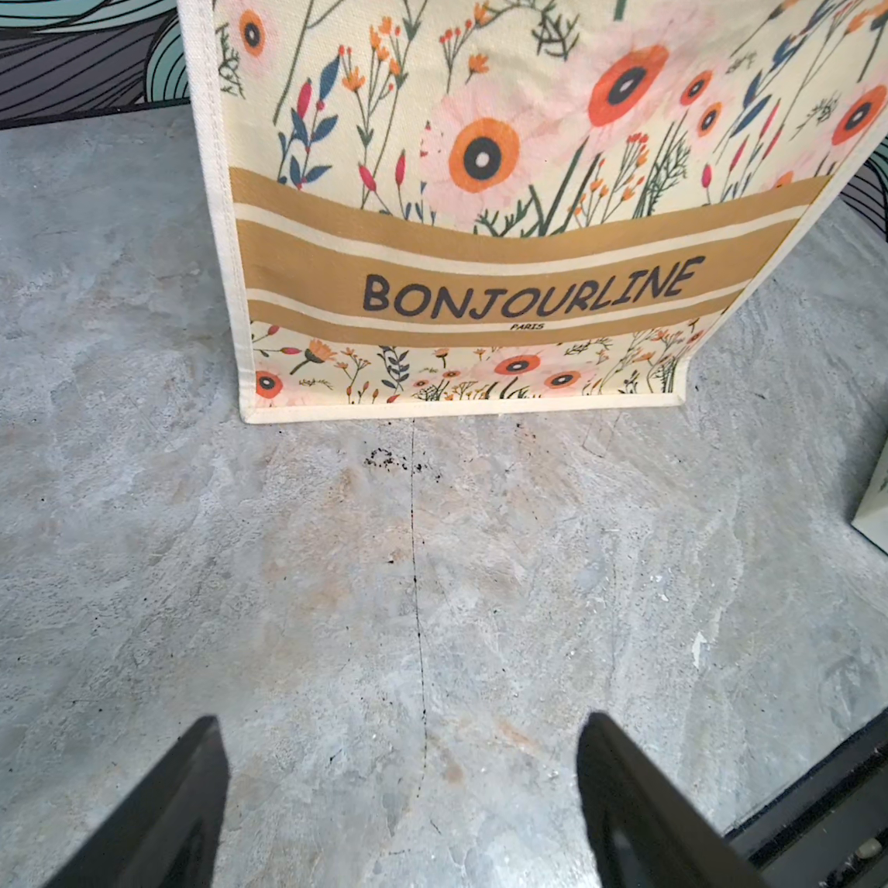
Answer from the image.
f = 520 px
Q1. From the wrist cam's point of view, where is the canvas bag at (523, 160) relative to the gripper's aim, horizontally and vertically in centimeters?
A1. Roughly 6 centimetres to the right and 8 centimetres up.

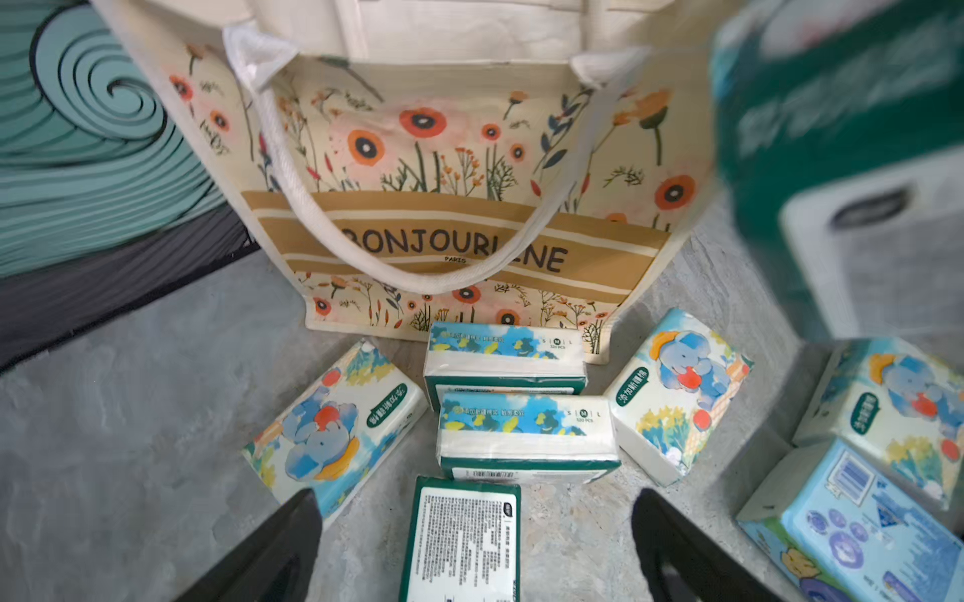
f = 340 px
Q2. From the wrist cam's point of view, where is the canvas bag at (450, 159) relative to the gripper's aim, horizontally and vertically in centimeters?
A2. Roughly 2 centimetres to the left and 7 centimetres up.

